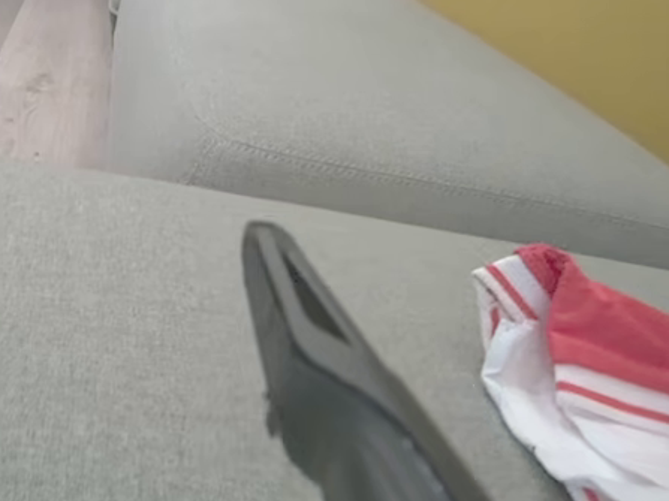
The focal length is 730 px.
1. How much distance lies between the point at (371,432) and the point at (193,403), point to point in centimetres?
18.5 cm
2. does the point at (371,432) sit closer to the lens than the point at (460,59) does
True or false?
true
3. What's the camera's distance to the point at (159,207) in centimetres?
38.5 cm
